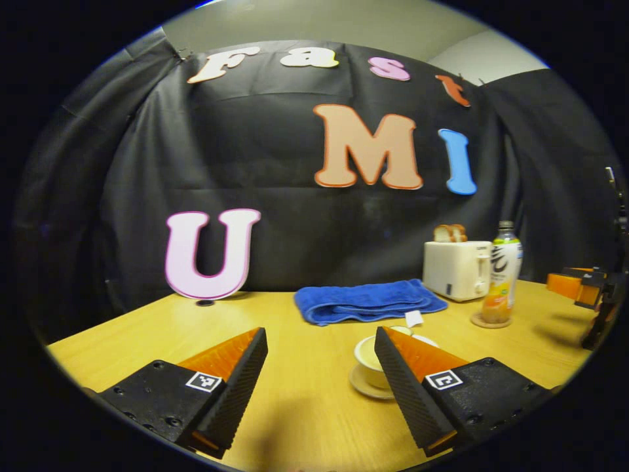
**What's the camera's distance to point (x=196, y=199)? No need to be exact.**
0.58 m.

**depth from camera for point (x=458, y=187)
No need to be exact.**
0.63 m.

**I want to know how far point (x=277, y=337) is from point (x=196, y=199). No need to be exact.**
0.52 m.

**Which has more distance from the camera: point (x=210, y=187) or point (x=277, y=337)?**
Point (x=210, y=187).

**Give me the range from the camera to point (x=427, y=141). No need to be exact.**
0.61 m.

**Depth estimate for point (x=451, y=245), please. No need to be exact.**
0.47 m.

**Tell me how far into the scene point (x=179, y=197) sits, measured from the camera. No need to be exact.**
0.57 m.

